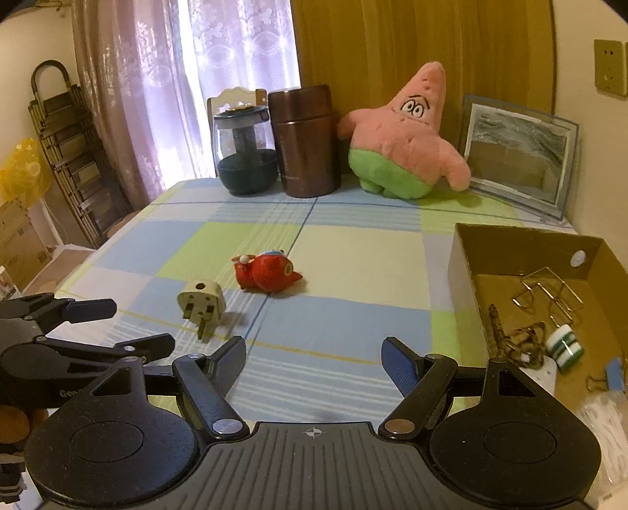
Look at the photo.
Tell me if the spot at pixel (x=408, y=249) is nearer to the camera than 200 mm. no
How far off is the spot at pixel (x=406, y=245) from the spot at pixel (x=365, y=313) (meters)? 0.128
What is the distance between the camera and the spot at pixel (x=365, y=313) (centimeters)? 28.2
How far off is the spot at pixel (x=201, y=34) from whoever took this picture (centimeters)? 105.8
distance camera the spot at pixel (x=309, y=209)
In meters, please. 0.467
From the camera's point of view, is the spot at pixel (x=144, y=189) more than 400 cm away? no
